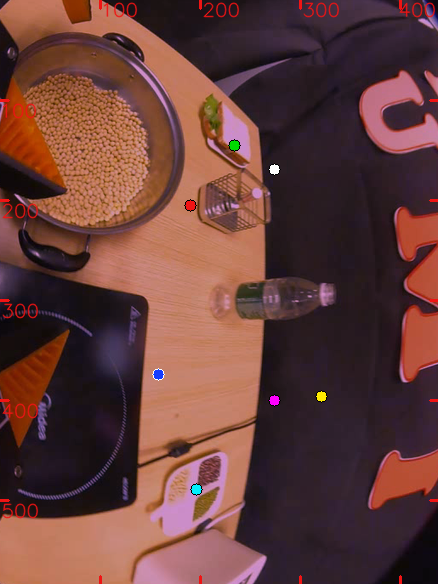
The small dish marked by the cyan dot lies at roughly 0.374 meters from the camera.
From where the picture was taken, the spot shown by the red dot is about 0.412 meters away.
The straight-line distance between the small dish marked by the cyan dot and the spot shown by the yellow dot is 0.302 meters.
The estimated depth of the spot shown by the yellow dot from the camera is 0.464 meters.
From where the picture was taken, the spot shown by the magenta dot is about 0.533 meters away.
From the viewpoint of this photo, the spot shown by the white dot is 0.601 meters away.
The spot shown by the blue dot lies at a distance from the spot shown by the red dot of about 0.261 meters.
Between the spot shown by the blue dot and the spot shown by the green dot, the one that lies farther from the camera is the spot shown by the green dot.
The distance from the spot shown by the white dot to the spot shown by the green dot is 0.175 meters.
